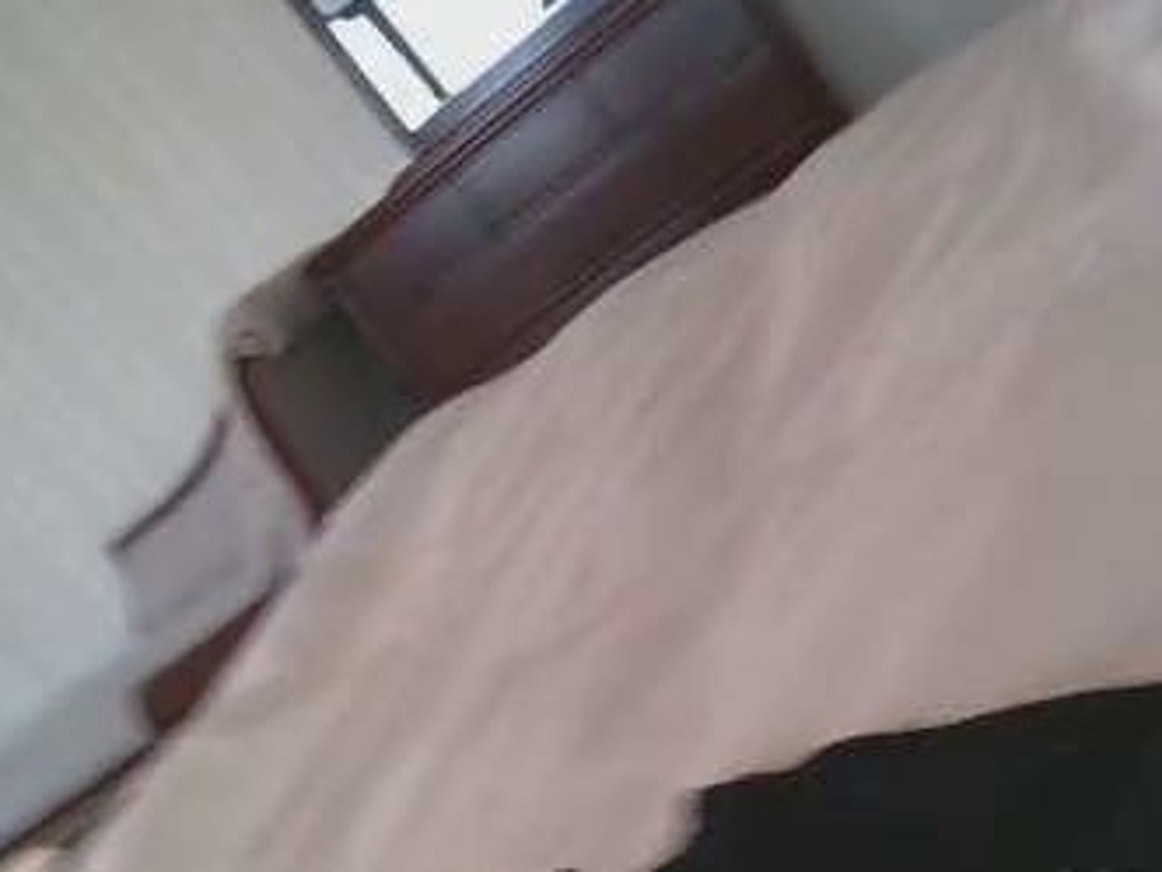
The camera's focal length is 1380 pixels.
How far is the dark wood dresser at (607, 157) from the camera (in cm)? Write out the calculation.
Actual size ≈ 113.9 cm
Opposite edges: (368, 341), (782, 24)
Size in the image = sqrt((782 - 368)^2 + (341 - 24)^2) = 521 px
Depth = focal length * actual size / size in the image = 1380 * 113.9 / 521 = 301.7 cm
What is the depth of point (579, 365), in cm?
120.1
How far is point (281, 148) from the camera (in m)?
3.361
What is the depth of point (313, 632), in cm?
113.2
